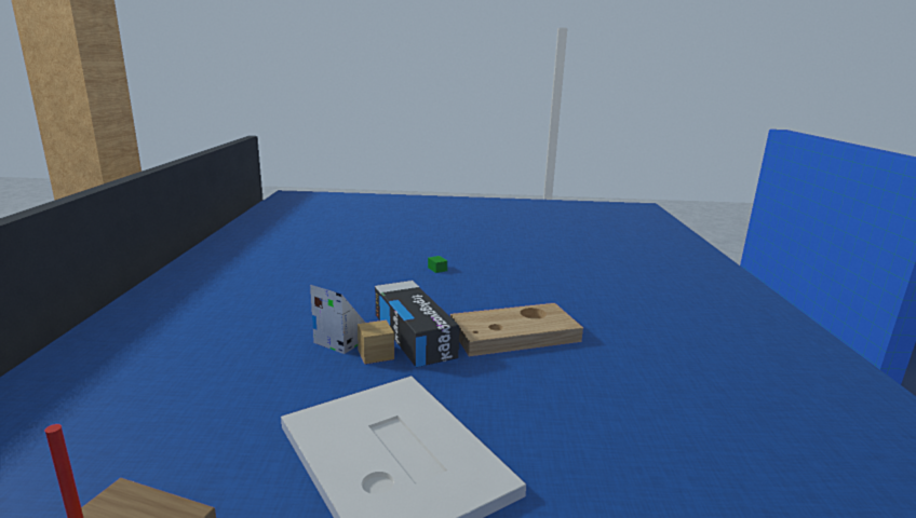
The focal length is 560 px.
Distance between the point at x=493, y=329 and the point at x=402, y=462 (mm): 221 mm
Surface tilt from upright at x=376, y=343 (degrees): 0 deg
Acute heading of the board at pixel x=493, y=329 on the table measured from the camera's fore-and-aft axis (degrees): 72 deg
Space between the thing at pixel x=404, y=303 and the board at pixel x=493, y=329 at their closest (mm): 12 mm
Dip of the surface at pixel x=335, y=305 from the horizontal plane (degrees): 90 deg
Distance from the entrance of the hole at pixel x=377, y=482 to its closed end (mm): 5 mm
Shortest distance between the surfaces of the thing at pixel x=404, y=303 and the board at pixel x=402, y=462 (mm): 32 mm
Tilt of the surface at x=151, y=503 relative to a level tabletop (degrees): 0 deg
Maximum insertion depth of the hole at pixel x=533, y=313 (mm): 12 mm
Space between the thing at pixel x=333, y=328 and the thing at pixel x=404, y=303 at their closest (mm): 14 mm
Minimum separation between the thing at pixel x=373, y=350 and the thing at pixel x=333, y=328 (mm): 7 mm
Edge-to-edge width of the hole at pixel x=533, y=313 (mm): 30 mm
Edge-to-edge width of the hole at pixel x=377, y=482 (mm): 22 mm
